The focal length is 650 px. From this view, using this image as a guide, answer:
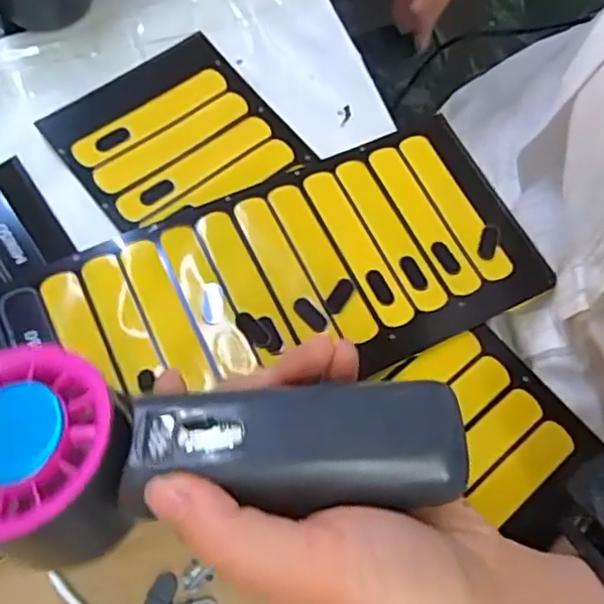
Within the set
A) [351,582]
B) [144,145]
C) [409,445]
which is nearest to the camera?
[351,582]

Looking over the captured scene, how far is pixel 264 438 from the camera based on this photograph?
197 millimetres

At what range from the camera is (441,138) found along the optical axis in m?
0.351

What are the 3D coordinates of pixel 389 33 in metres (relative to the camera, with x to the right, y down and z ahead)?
(0.110, -0.341, 0.805)

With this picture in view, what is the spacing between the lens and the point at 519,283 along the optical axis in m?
0.317

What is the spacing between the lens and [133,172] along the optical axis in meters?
0.329

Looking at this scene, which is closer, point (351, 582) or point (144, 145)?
point (351, 582)

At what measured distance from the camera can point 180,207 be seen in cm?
32.2

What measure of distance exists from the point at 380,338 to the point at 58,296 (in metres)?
0.151

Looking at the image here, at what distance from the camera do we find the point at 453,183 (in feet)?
1.111

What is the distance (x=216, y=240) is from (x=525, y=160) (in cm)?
16.5

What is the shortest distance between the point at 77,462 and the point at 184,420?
0.032 m

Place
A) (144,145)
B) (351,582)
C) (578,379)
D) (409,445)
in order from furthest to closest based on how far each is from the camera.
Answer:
1. (144,145)
2. (578,379)
3. (409,445)
4. (351,582)

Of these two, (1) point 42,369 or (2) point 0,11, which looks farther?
(2) point 0,11

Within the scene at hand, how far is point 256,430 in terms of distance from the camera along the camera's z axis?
0.650 ft

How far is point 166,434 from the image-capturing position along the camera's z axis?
7.64 inches

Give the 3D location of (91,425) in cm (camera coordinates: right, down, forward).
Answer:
(-6.2, 3.6, 19.1)

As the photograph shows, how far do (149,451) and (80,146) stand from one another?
7.76 inches

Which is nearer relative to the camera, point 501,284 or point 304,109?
point 501,284

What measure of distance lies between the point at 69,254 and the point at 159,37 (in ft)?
0.465

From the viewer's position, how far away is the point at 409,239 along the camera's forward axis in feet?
1.063

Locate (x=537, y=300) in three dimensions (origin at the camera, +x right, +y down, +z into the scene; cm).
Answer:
(11.6, -0.1, 32.1)
